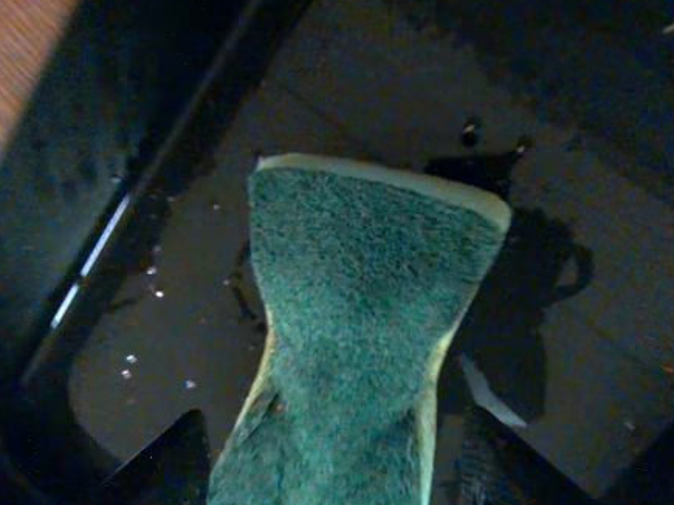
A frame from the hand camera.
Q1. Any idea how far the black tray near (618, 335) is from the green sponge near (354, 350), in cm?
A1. Approximately 7.1 centimetres

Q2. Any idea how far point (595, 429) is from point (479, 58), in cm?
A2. Approximately 10.2 centimetres

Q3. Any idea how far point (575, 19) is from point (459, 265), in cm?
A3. Approximately 7.2 centimetres

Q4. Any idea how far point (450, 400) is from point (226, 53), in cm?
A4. Approximately 11.7 centimetres

